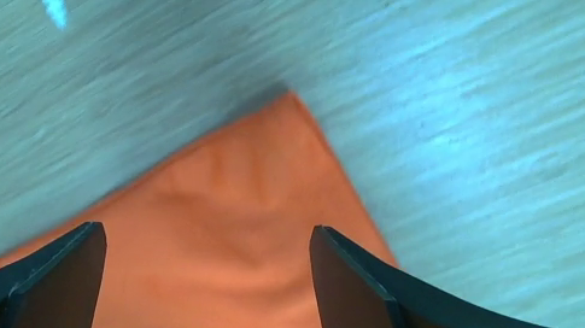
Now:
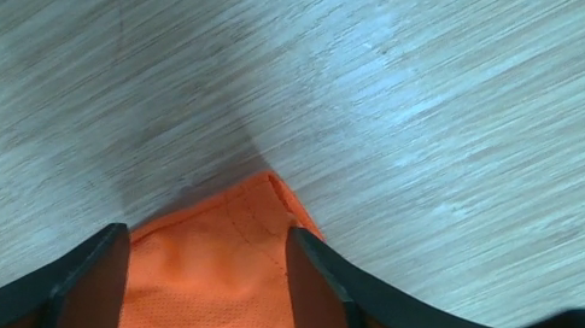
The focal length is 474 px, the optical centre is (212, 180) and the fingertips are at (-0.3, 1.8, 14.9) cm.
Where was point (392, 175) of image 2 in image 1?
[396, 108]
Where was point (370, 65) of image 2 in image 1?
[375, 15]
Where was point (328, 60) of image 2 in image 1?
[341, 11]
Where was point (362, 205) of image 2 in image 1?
[371, 134]
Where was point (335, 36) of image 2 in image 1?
out of view
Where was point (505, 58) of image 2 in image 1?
[486, 11]
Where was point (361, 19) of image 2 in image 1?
out of view
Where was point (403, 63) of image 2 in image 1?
[401, 14]
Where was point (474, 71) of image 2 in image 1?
[461, 21]
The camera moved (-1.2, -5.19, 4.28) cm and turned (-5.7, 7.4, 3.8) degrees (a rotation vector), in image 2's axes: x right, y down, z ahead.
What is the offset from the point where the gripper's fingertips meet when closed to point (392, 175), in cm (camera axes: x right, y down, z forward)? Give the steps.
In image 1: (396, 108)
Lens distortion: small
Without the rotation = (396, 108) rotated by (5.7, -7.4, -3.8) degrees = (325, 53)
Shift in y = 53 − 175 = -122 px
Pixels from centre = 53 − 180 = -127 px
Depth = (focal length × move down − pixels from centre × move ahead) / shift = (474 × (-5.19) − (-127) × 4.28) / (-122) = (-2460.06 − (-543.56)) / (-122) = -1916.5 / (-122) = 15.7 cm
Right of the camera = (x − centre x) × depth / focal length = (392 − 212) × 15.7 / 474 = 6.0 cm
Down from the camera = (y − centre y) × depth / focal length = (175 − 180) × 15.7 / 474 = -0.2 cm
From the fingertips = (right, down, depth) − fingertips = (6.0, -0.2, 15.7) − (-0.3, 1.8, 14.9) = (6.3, -2.0, 0.8) cm
Between the fingers? no
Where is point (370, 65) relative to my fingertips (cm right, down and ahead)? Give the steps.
In image 1: (375, 15)
Lens distortion: small
Without the rotation = (375, 15) rotated by (5.7, -7.4, -3.8) degrees = (302, -42)
Shift in y = -42 − 65 = -107 px
Pixels from centre = -42 − 180 = -222 px
Depth = (focal length × move down − pixels from centre × move ahead) / shift = (474 × (-5.19) − (-222) × 4.28) / (-107) = (-2460.06 − (-950.16)) / (-107) = -1509.9 / (-107) = 14.1 cm
Right of the camera = (x − centre x) × depth / focal length = (370 − 212) × 14.1 / 474 = 4.7 cm
Down from the camera = (y − centre y) × depth / focal length = (65 − 180) × 14.1 / 474 = -3.4 cm
From the fingertips = (right, down, depth) − fingertips = (4.7, -3.4, 14.1) − (-0.3, 1.8, 14.9) = (5.0, -5.2, -0.8) cm
Between the fingers? no
